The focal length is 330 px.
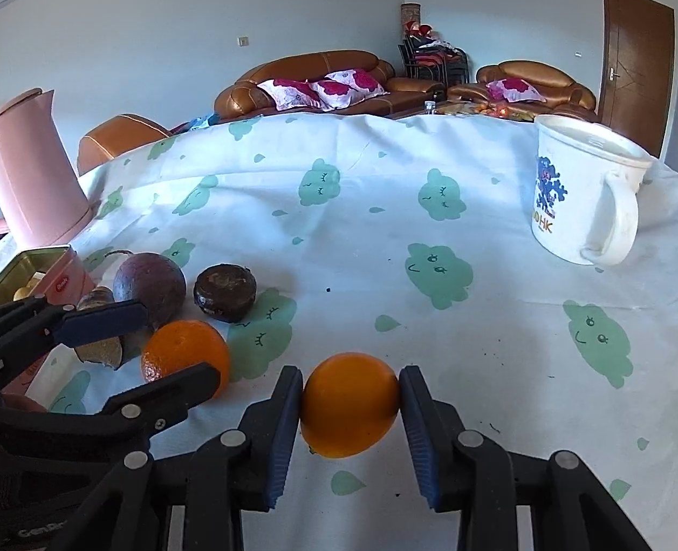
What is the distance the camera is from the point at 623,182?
146 mm

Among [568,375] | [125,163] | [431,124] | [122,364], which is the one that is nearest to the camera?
[568,375]

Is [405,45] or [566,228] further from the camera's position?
[405,45]

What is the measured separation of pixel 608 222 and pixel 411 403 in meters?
0.196

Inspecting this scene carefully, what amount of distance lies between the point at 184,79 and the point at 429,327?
280.6cm

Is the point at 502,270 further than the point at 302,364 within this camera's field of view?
Yes

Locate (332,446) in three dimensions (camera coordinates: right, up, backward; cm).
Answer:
(-0.3, -5.9, -10.4)

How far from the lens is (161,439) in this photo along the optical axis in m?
0.137

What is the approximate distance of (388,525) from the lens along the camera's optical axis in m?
0.101

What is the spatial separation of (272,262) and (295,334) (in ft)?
0.244

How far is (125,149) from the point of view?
107.6 cm

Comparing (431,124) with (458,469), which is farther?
(431,124)

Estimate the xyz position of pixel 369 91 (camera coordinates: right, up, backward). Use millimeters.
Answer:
(260, 1657, -2643)

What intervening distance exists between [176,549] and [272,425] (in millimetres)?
90

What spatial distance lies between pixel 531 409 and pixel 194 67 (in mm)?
2919

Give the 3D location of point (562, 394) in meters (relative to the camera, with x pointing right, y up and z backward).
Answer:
(0.114, -0.060, -0.133)

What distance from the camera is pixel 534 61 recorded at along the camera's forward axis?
2.718 m

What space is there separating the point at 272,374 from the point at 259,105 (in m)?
2.510

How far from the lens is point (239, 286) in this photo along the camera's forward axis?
197 millimetres

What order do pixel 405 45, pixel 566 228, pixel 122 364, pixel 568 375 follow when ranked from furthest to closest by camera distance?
pixel 405 45 > pixel 566 228 > pixel 122 364 > pixel 568 375

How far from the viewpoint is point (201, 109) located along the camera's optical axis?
231.9 centimetres

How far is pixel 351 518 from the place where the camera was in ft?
0.345

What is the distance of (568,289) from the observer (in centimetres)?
18.9
